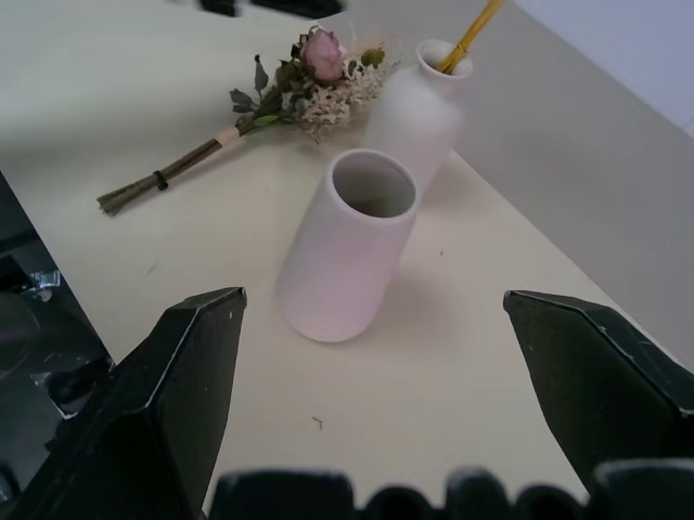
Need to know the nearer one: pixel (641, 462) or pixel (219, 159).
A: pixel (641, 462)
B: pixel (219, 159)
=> A: pixel (641, 462)
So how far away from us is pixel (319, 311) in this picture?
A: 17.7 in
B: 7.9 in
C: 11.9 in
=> C: 11.9 in
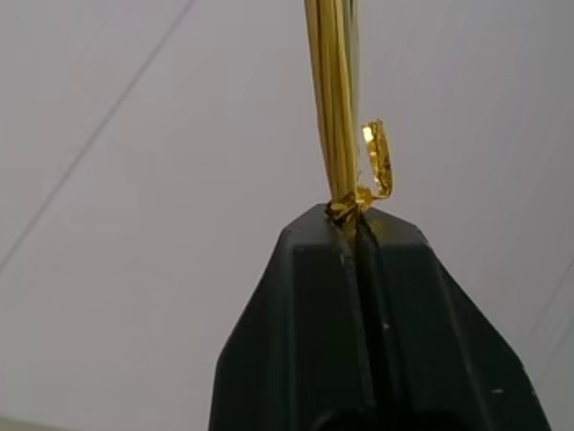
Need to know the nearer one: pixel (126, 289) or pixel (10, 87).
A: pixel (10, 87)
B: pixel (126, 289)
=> A: pixel (10, 87)
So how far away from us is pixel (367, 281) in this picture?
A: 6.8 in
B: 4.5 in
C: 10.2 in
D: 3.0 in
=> D: 3.0 in
